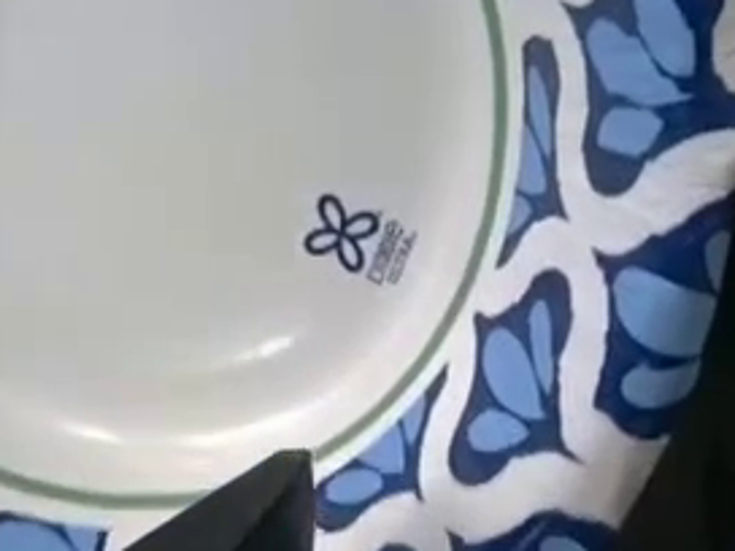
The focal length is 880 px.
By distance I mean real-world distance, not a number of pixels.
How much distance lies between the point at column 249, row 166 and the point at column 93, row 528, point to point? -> 6.4cm.
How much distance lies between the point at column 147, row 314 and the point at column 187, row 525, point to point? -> 7.4cm.
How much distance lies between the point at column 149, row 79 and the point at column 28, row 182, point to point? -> 2.9cm.
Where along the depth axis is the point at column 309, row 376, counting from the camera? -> 14.2cm.
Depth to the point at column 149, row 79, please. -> 14.4cm.
